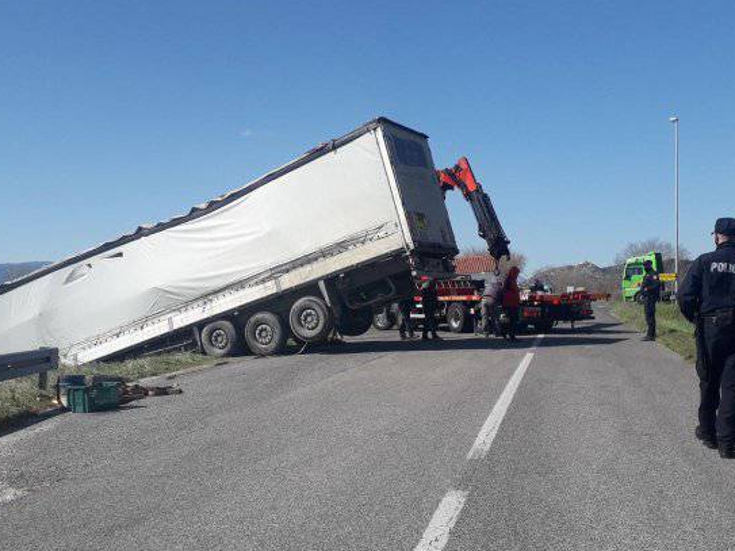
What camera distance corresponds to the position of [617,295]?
7091 centimetres

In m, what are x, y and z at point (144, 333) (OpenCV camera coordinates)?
(-5.01, 1.30, 17.34)

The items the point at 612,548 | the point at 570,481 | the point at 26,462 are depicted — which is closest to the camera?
the point at 612,548

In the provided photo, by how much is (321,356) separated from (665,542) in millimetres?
12025

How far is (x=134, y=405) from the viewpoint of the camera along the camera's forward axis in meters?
9.87

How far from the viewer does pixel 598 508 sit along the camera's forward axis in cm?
491

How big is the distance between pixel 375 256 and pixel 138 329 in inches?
229

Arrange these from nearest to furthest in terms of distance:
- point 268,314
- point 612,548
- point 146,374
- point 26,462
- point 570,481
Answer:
1. point 612,548
2. point 570,481
3. point 26,462
4. point 146,374
5. point 268,314

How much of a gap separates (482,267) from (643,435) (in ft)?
137

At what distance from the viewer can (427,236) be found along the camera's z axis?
54.2 ft

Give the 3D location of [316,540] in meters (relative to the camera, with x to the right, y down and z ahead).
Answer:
(-0.29, 1.47, 4.36)

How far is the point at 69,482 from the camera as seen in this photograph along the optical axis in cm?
596

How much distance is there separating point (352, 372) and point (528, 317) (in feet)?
30.1

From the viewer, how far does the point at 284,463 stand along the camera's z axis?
20.6 feet

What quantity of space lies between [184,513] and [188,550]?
0.72 meters

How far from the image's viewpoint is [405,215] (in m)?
15.5

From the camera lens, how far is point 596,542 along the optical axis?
429 cm

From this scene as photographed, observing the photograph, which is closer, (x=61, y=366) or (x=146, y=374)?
(x=146, y=374)

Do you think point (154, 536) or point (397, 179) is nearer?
point (154, 536)

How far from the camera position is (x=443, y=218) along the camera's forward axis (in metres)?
17.9

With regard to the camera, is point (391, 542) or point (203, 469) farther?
point (203, 469)

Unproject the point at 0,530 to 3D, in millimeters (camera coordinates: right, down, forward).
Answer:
(-2289, 1588, 4807)

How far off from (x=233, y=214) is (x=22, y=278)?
19.4 feet
